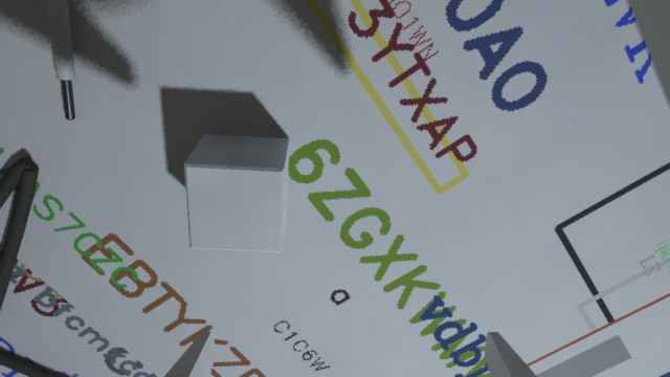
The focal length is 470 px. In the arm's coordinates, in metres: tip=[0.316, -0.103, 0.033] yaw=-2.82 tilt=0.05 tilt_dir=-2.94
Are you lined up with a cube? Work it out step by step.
Cube: pixel (238, 193)
Where the gripper would land: (337, 193)
Offset right in the picture: about -0.040 m
Offset up in the picture: about 0.019 m
Picture right, in the arm's axes = (cos(yaw), sin(yaw)) = (cos(-2.82), sin(-2.82)) = (-0.949, -0.316)
Picture up, in the arm's axes = (-sin(yaw), cos(yaw)) = (0.316, -0.949)
Move = offset right * picture right + offset up * picture up = -0.040 * (-0.949, -0.316) + 0.019 * (0.316, -0.949) = (0.044, -0.005) m
Target = tip + move = (0.316, -0.103) + (0.044, -0.005) = (0.360, -0.108) m
Length of the move = sqrt(0.044^2 + (-0.005)^2) = 0.044 m
Lined up (within 0.02 m)? 0.044 >= 0.02, so no
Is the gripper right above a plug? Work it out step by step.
Plug: pixel (63, 51)
Where the gripper would land: (337, 193)
Offset right in the picture: about -0.110 m
Offset up in the picture: about 0.069 m
Picture right, in the arm's axes = (cos(yaw), sin(yaw)) = (cos(-2.82), sin(-2.82)) = (-0.949, -0.316)
Picture up, in the arm's axes = (-sin(yaw), cos(yaw)) = (0.316, -0.949)
Move = offset right * picture right + offset up * picture up = -0.110 * (-0.949, -0.316) + 0.069 * (0.316, -0.949) = (0.126, -0.031) m
Target = tip + move = (0.316, -0.103) + (0.126, -0.031) = (0.442, -0.134) m
Length of the move = sqrt(0.126^2 + (-0.031)^2) = 0.130 m
Lined up (within 0.02 m)? 0.130 >= 0.02, so no
